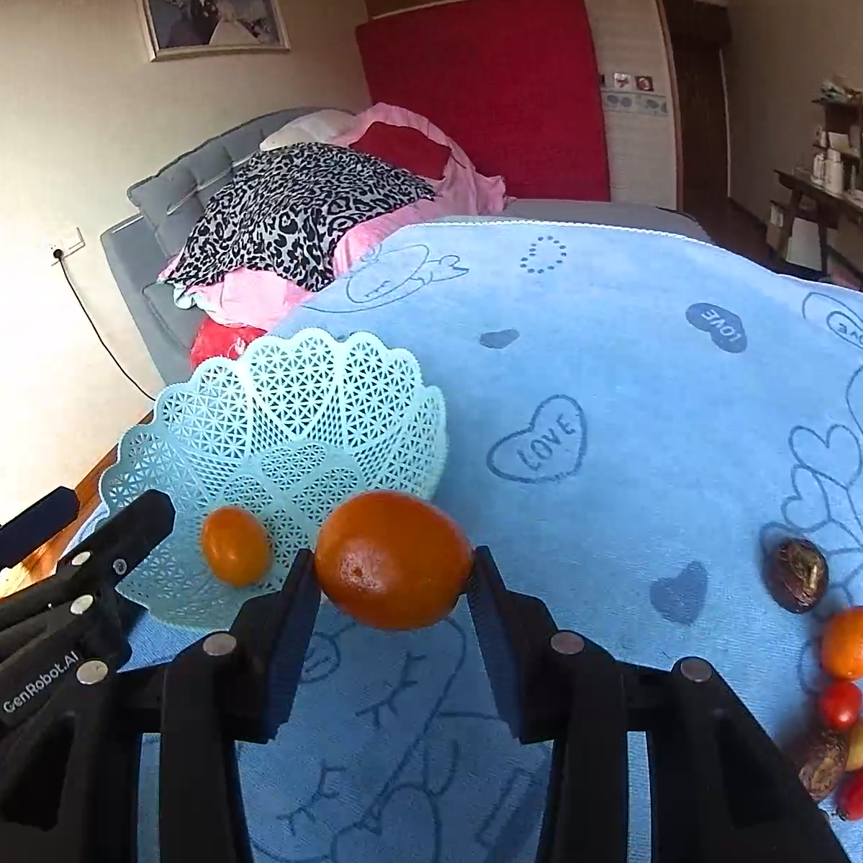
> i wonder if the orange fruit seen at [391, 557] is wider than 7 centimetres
no
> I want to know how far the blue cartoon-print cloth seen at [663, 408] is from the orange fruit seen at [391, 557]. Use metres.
0.253 metres
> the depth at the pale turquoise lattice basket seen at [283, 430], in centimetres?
31.2 centimetres
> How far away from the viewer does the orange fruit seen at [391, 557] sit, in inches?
3.9 inches
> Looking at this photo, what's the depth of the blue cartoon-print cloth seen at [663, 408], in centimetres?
26.3 centimetres
